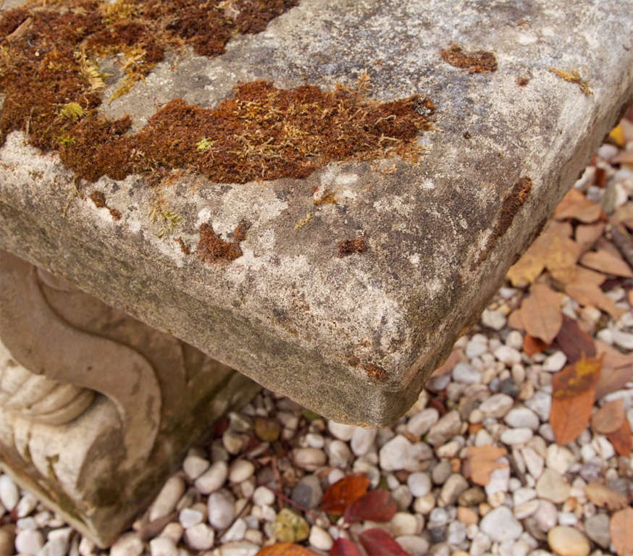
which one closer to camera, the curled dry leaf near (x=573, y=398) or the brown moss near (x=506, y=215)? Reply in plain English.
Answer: Between the curled dry leaf near (x=573, y=398) and the brown moss near (x=506, y=215), the one more in the foreground is the brown moss.
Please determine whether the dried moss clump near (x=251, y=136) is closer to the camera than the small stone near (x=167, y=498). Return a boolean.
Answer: True
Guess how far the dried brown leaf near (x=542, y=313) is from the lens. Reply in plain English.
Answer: From the lens, the dried brown leaf near (x=542, y=313) is about 58.5in away.
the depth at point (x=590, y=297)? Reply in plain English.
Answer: Measured from the camera, point (x=590, y=297) is 59.8in away.
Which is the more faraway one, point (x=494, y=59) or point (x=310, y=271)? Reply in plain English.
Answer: When point (x=494, y=59) and point (x=310, y=271) are compared by camera distance, the farther is point (x=494, y=59).
